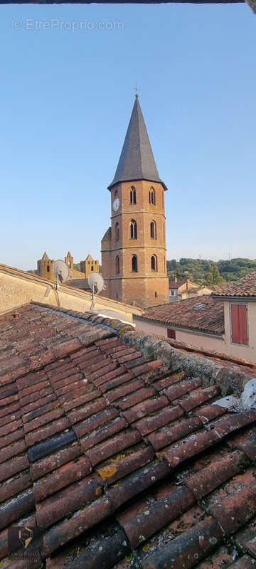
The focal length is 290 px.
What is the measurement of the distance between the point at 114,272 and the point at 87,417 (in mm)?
33481

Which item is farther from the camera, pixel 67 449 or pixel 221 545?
pixel 67 449

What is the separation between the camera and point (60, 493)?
1546 millimetres

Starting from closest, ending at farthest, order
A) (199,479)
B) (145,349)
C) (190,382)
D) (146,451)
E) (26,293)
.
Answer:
(199,479) < (146,451) < (190,382) < (145,349) < (26,293)

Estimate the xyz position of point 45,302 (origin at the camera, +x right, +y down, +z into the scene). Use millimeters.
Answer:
(-2767, 611, 9633)

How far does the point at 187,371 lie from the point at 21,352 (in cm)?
286

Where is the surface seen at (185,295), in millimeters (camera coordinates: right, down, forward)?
(9534, 1813, 47031)

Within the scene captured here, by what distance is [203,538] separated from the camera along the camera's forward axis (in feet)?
3.76

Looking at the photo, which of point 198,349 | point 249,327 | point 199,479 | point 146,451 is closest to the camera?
point 199,479

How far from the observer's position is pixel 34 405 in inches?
105

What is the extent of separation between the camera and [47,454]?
190 centimetres

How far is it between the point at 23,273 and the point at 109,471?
8274 mm

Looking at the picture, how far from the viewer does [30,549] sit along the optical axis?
1.30 m

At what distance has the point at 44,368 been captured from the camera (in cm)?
354

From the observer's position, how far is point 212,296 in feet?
41.7

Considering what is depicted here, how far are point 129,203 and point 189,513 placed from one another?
35050 mm

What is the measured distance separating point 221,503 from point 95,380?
1.71 metres

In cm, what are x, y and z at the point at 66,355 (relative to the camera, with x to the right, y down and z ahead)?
(-80, 93, 372)

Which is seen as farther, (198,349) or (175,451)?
(198,349)

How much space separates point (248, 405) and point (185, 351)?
1.87 metres

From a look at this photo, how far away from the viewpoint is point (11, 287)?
29.5ft

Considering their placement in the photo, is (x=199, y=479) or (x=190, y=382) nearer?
(x=199, y=479)

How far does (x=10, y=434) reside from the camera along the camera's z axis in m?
2.32
